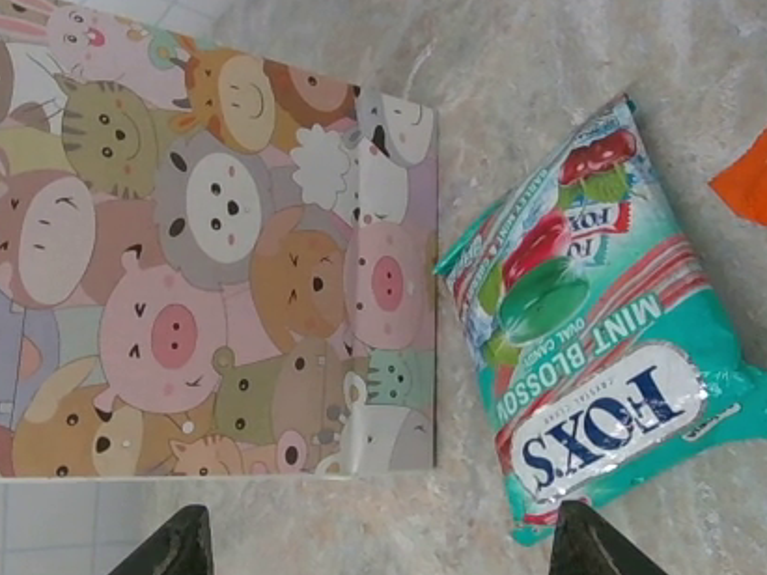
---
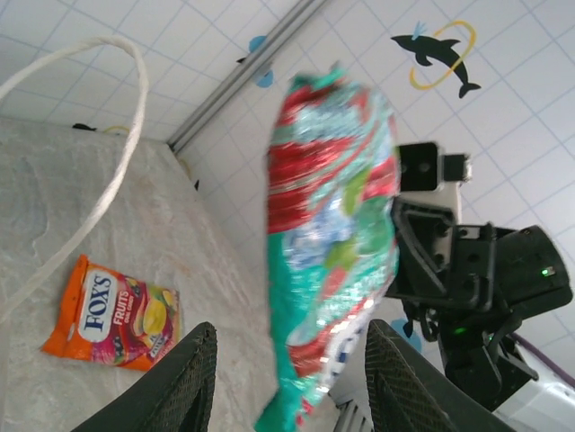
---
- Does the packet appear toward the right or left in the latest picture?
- Left
